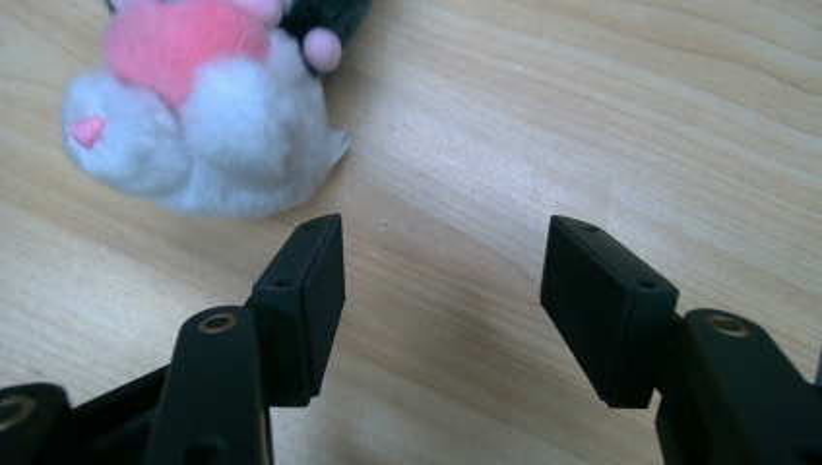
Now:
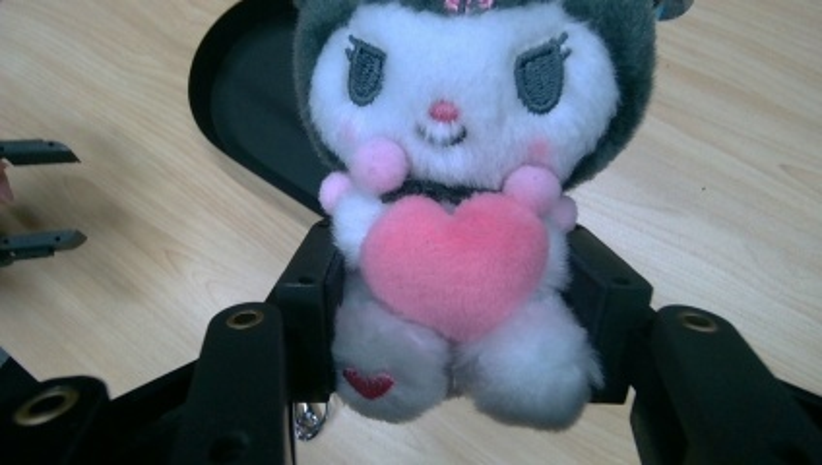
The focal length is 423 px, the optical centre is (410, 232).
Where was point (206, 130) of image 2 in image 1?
out of view
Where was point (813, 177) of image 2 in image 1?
out of view
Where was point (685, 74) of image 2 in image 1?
out of view
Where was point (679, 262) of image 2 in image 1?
out of view
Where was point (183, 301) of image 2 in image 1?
out of view
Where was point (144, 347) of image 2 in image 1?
out of view
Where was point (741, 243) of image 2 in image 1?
out of view
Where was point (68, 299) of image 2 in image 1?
out of view
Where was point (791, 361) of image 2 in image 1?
out of view
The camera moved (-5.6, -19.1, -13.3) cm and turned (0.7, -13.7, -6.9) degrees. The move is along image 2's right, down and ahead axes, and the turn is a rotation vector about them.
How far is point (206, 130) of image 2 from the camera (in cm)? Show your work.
Match in image 1: out of view, so can't triangulate
Estimated depth ≈ 33.6 cm
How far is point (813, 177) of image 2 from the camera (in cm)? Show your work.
Match in image 1: out of view, so can't triangulate
Estimated depth ≈ 28.0 cm
